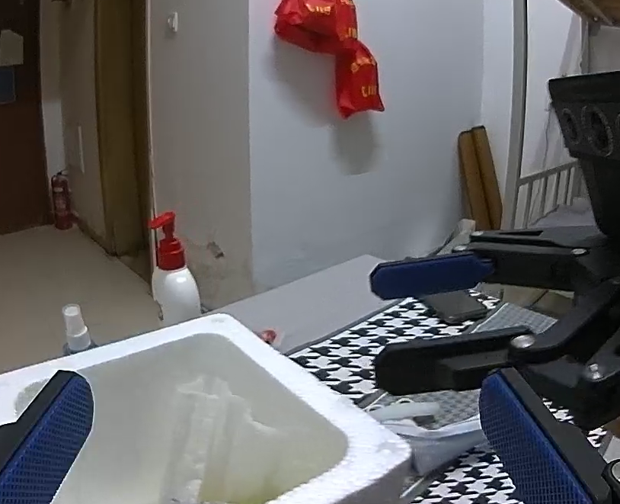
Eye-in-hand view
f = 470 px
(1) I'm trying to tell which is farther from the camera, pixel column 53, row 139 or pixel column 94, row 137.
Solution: pixel column 53, row 139
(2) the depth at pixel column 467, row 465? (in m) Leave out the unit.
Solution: 0.39
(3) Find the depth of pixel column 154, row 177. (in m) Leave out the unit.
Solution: 2.15
